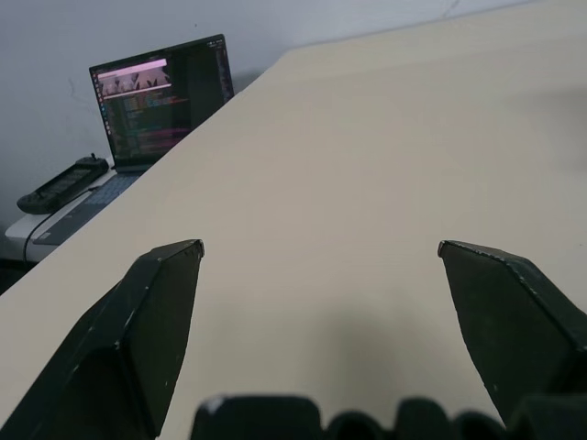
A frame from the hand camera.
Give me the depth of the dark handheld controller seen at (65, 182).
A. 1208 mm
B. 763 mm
B

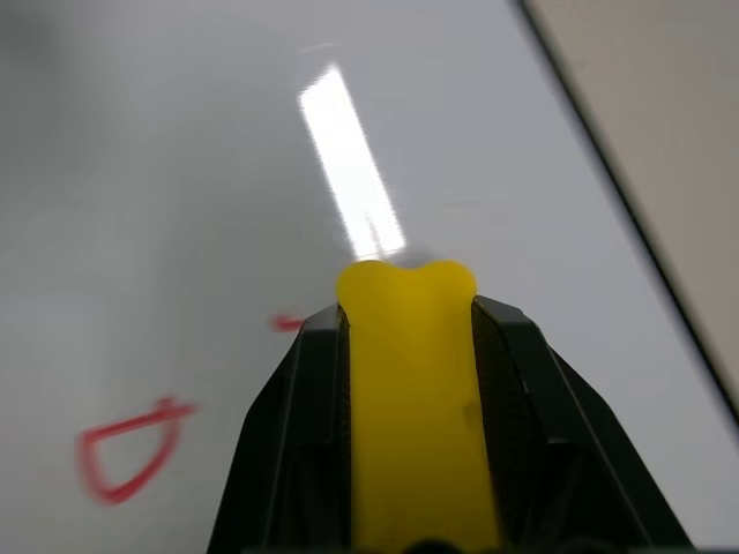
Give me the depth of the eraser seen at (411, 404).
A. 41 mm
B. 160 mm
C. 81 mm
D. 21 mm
C

